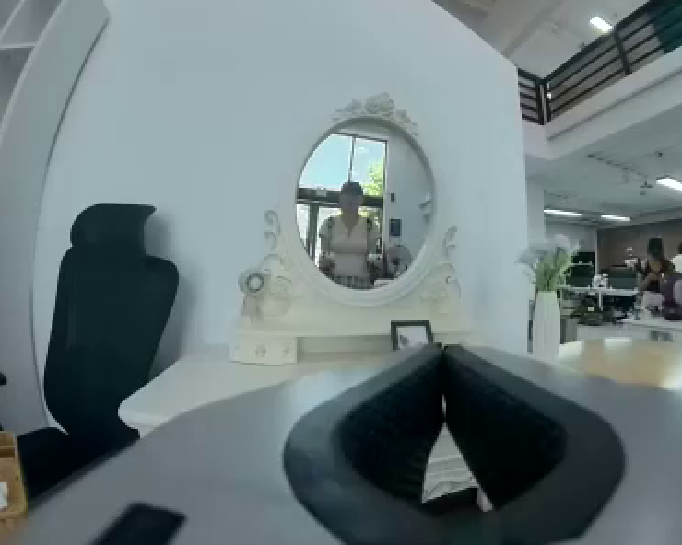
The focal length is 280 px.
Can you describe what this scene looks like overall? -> It is a bright indoor space with white walls, where an ornate white vanity with an oval mirror stands beside a black high-backed chair. A person is reflected in the mirror, and dark gripper jaws fill the front of the view. On the right, an open office area with desks and people can be seen below a railed upper level.
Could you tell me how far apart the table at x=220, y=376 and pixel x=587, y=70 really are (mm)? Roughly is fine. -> 4272mm
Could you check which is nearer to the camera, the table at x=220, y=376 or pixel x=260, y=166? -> the table at x=220, y=376
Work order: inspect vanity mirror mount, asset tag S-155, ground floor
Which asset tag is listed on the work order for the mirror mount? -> The asset tag listed is S-155.
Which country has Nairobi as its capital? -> Kenya
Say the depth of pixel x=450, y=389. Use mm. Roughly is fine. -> 103mm
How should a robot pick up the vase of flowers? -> Grip the body of the vase gently and keep it upright so the flowers don't fall out.
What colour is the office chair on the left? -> The office chair is black.
